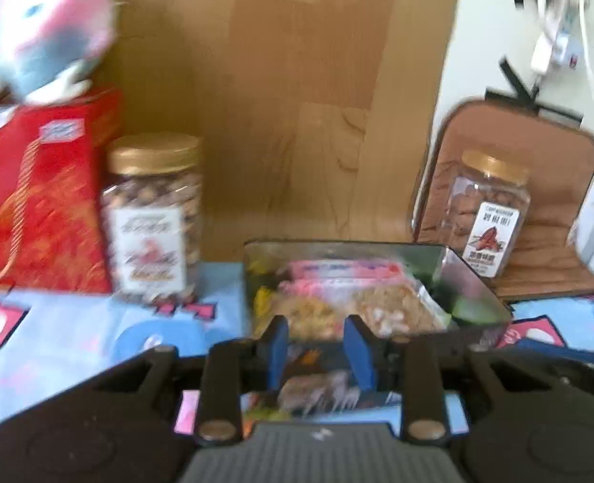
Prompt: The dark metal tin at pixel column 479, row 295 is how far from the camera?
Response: 10.9 inches

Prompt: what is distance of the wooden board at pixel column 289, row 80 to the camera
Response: 14.7 inches

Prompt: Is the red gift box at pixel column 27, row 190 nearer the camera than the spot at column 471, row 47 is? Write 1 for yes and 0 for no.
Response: 1

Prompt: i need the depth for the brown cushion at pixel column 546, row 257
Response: 19.7 inches

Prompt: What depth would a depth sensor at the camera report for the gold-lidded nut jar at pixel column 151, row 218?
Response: 11.3 inches

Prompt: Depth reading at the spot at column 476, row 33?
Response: 14.1 inches

